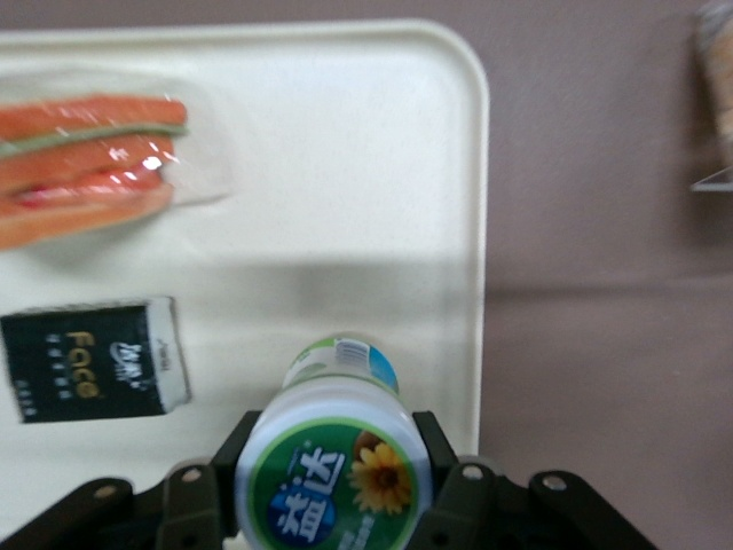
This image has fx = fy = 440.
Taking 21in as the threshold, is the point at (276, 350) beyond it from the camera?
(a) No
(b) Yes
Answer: a
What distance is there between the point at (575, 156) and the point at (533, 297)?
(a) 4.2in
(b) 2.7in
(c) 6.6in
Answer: b
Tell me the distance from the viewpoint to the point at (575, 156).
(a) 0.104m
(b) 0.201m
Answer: b
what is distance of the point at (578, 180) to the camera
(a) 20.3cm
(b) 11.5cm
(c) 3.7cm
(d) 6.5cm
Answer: a
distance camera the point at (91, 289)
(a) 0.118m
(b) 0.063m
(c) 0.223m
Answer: c
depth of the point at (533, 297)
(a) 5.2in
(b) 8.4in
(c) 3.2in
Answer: b
